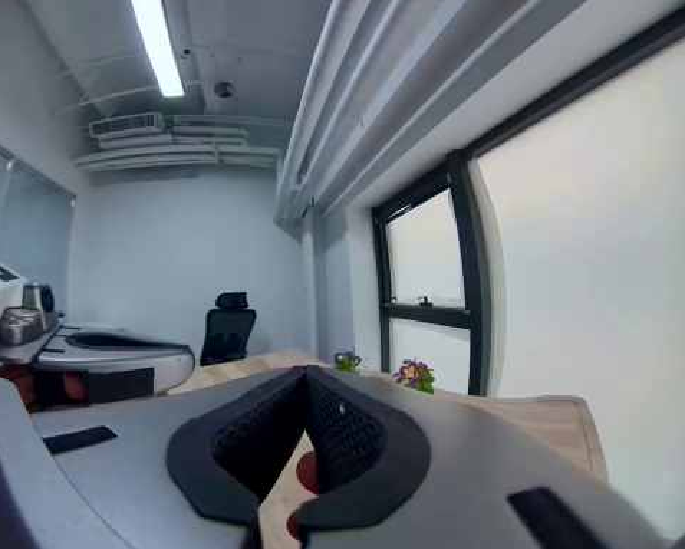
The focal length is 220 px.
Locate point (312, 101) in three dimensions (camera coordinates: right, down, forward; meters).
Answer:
(-0.116, -0.824, 0.851)

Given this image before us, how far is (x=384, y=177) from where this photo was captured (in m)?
1.323

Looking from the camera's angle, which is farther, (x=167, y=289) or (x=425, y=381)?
(x=167, y=289)

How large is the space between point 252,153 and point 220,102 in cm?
72.5

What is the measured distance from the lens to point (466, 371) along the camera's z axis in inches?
45.42

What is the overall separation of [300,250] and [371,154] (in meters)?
1.637

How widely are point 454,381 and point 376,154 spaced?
4.940 ft

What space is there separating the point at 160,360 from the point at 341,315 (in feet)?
6.478

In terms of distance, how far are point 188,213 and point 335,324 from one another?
222.4 centimetres

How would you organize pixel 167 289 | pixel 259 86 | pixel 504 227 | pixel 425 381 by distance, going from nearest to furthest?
pixel 425 381, pixel 504 227, pixel 259 86, pixel 167 289

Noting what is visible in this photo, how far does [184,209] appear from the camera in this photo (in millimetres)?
2191

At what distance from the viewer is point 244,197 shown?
2.492 m

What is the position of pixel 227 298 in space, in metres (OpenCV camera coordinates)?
(-1.112, 0.244, 1.920)

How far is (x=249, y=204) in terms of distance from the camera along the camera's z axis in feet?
8.232

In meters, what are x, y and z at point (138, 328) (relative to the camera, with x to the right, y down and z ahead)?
(-2.398, 0.696, 1.878)

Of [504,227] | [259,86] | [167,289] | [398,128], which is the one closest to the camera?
[504,227]

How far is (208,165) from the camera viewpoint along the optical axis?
233.2cm

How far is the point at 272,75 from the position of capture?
1.663 meters

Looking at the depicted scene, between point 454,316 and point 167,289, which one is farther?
point 167,289

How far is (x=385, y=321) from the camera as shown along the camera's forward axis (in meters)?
1.855

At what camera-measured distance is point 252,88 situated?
1770mm

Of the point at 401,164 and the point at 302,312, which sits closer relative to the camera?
the point at 401,164

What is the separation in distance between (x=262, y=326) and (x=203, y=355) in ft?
2.838
